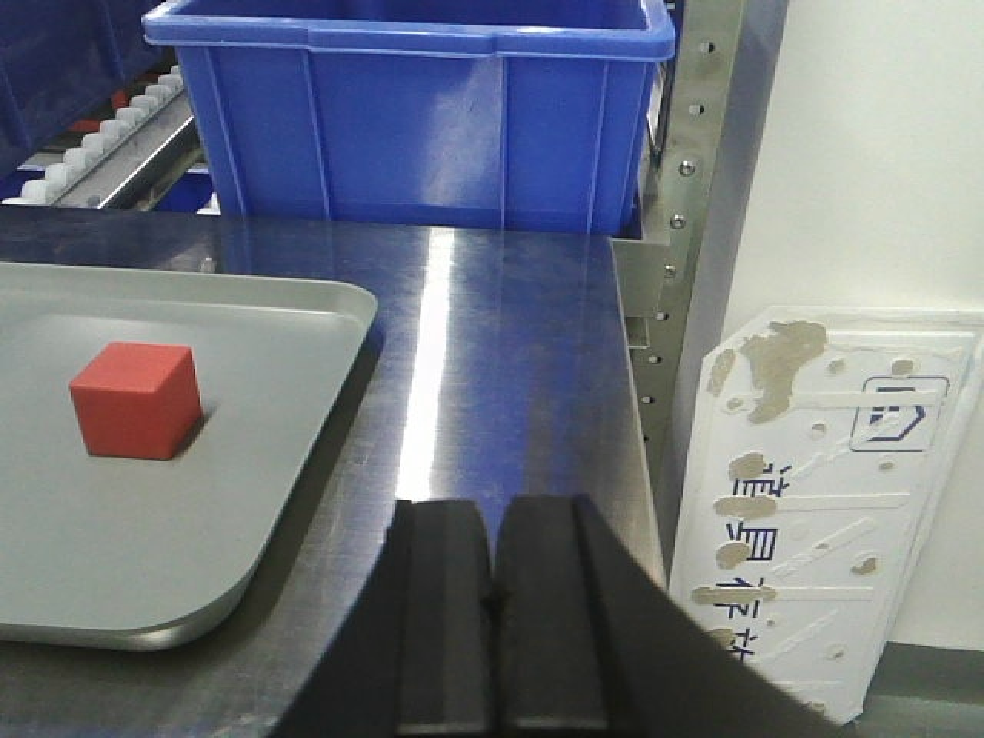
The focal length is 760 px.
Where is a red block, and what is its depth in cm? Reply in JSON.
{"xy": [134, 395], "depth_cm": 30.4}
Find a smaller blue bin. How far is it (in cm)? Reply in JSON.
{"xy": [486, 114], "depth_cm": 52.9}
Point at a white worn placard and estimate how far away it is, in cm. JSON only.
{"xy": [832, 418], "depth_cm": 84.4}
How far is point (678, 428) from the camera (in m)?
0.858
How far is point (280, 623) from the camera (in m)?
0.260
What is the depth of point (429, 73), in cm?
51.6
